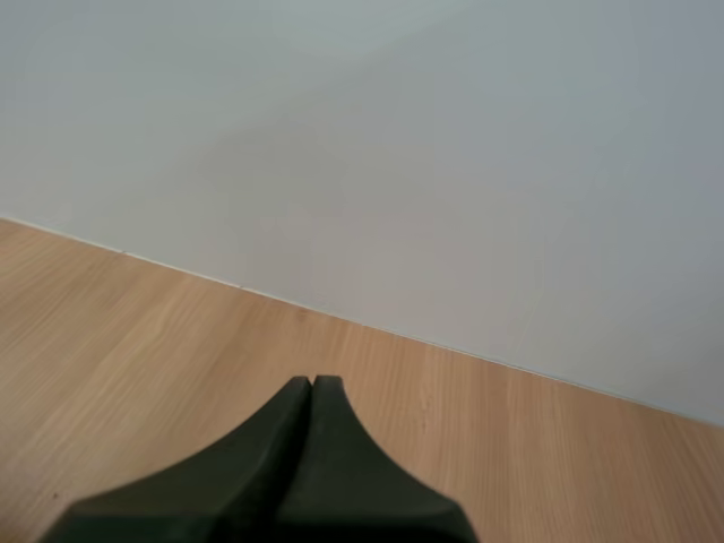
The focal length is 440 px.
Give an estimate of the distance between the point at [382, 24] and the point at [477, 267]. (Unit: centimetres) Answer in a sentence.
The point at [382, 24] and the point at [477, 267] are 20.3 centimetres apart.
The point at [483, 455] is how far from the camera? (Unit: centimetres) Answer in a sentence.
The range from the camera to the point at [483, 455] is 35.9 centimetres.
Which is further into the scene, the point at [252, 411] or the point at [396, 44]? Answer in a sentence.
Of the point at [252, 411] and the point at [396, 44], the one sitting further away is the point at [252, 411].
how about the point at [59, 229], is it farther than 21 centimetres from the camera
yes
